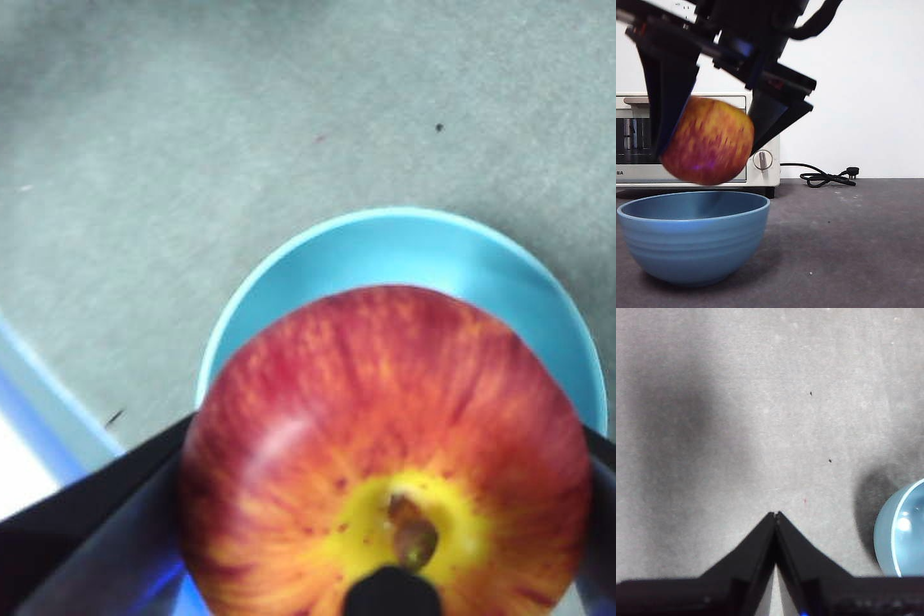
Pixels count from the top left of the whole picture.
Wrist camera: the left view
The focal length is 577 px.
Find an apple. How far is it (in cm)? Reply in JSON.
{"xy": [386, 449], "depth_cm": 8.2}
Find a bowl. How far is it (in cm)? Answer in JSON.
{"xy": [399, 251], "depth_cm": 19.1}
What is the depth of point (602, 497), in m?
0.100
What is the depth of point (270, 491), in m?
0.081
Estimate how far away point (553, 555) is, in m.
0.088
